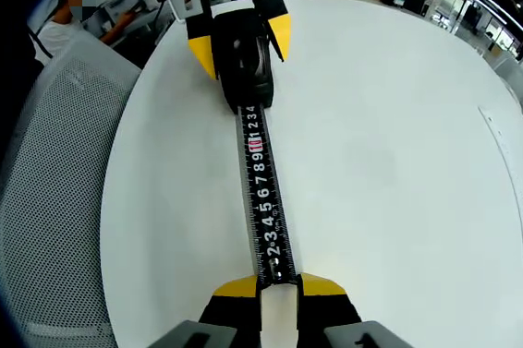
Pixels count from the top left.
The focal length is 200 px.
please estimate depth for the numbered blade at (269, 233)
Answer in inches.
4.7 in
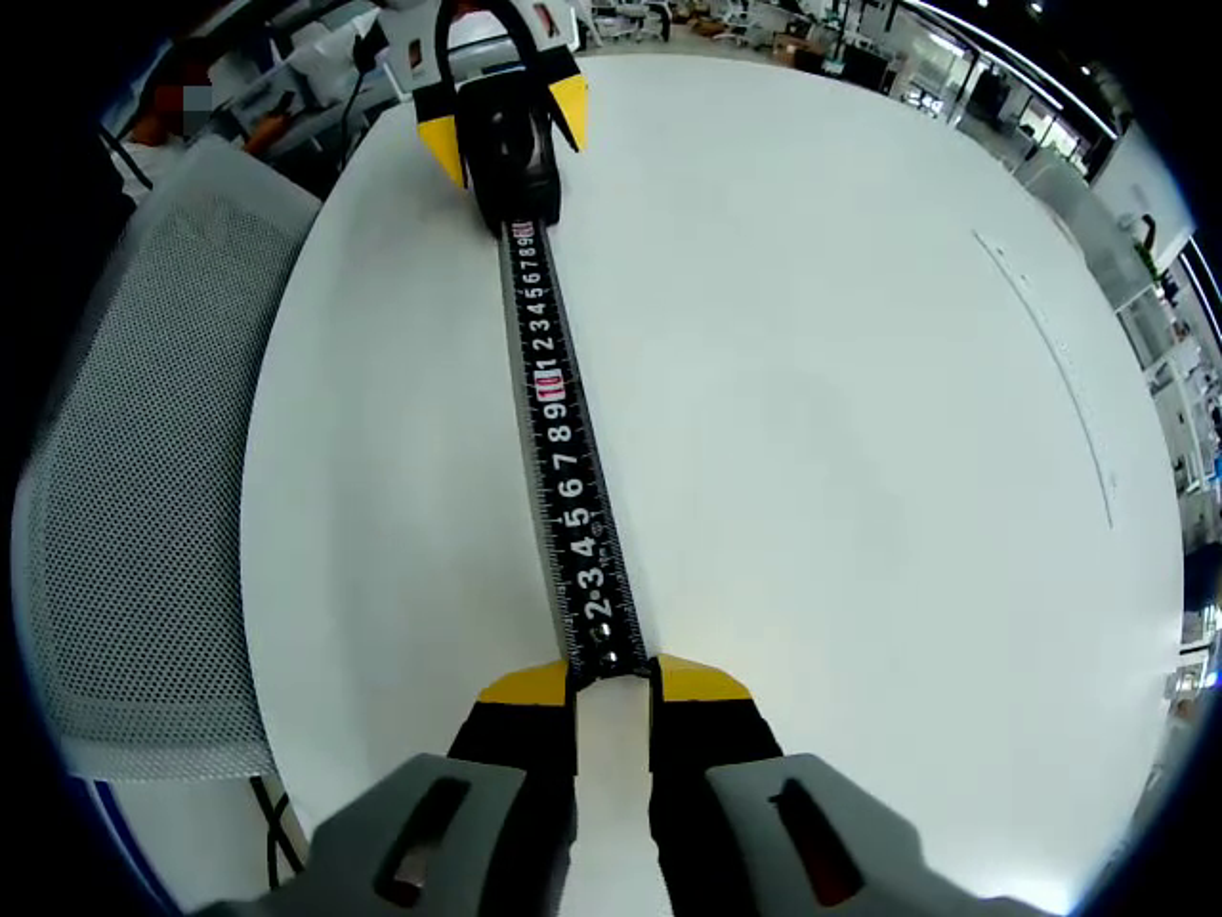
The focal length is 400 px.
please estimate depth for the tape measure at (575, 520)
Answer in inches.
4.9 in
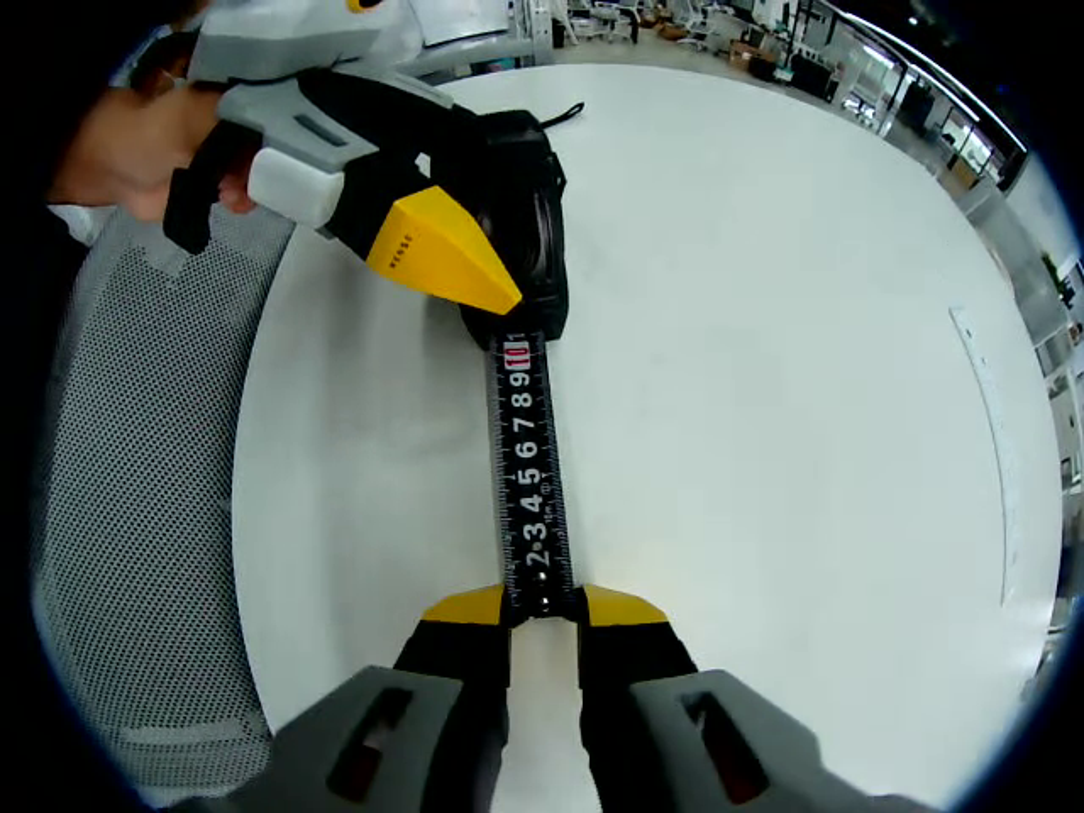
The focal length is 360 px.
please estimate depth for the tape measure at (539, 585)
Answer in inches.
4.4 in
